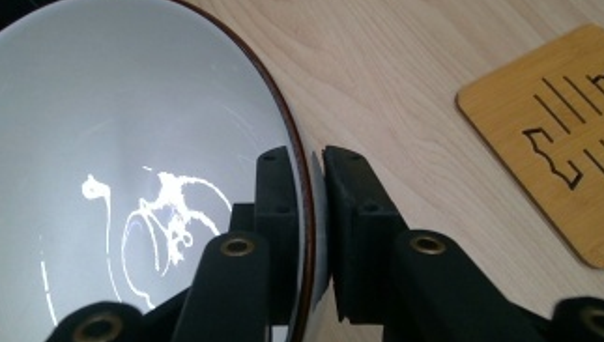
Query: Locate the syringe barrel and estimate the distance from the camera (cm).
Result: syringe barrel not visible
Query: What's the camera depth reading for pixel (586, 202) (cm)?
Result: 26.7
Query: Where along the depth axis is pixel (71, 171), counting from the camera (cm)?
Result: 17.0
